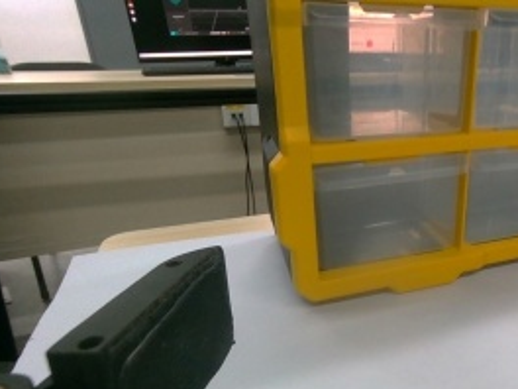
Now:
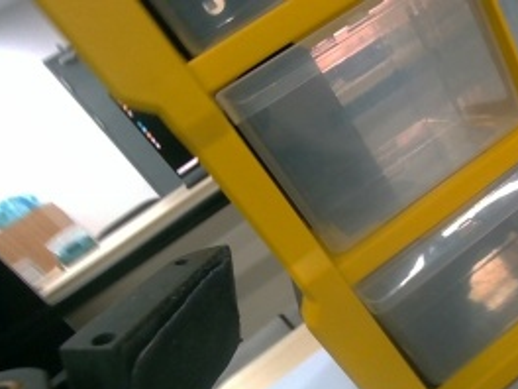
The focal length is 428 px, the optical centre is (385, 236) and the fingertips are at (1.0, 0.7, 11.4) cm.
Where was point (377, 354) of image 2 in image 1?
[302, 217]
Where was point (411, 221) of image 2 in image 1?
[365, 147]
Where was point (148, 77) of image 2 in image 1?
out of view
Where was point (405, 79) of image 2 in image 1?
[399, 92]
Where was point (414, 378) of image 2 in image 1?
[315, 250]
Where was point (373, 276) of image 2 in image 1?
[327, 167]
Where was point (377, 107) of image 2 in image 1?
[371, 94]
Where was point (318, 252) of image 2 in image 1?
[306, 129]
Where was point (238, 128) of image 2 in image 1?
[303, 28]
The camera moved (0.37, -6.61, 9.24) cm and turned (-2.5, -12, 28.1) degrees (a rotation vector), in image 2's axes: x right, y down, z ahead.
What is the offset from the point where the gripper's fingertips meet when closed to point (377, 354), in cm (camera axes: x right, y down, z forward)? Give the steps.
Same point in image 1: (302, 217)
Lens distortion: small
Without the rotation = (302, 217) rotated by (2.5, 12, -28.1) degrees = (386, 219)
Disparity in y = 219 - 354 = -135 px
Pixels from centre = 219 - 236 = -17 px
Depth = (focal length × move down - pixels from centre × move ahead) / disparity = (428 × (-6.61) - (-17) × 9.24) / (-135) = (-2829.08 - (-157.08)) / (-135) = -2672 / (-135) = 19.8 cm
Right of the camera = (x - centre x) × depth / focal length = (377 - 385) × 19.8 / 428 = -0.4 cm
Down from the camera = (y - centre y) × depth / focal length = (354 - 236) × 19.8 / 428 = 5.5 cm
Offset = (right, down, depth) - fingertips = (-0.4, 5.5, 19.8) - (1.0, 0.7, 11.4) = (-1.4, 4.8, 8.4) cm
Is that point where the fingertips would close? no
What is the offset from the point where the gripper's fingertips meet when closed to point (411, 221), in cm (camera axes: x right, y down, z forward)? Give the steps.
Same point in image 1: (365, 147)
Lens distortion: small
Without the rotation = (365, 147) rotated by (2.5, 12, -28.1) degrees = (407, 126)
Disparity in y = 126 - 221 = -95 px
Pixels from centre = 126 - 236 = -110 px
Depth = (focal length × move down - pixels from centre × move ahead) / disparity = (428 × (-6.61) - (-110) × 9.24) / (-95) = (-2829.08 - (-1016.4)) / (-95) = -1812.68 / (-95) = 19.1 cm
Right of the camera = (x - centre x) × depth / focal length = (411 - 385) × 19.1 / 428 = 1.2 cm
Down from the camera = (y - centre y) × depth / focal length = (221 - 236) × 19.1 / 428 = -0.7 cm
Offset = (right, down, depth) - fingertips = (1.2, -0.7, 19.1) - (1.0, 0.7, 11.4) = (0.2, -1.4, 7.7) cm
Is that point where the fingertips would close? no
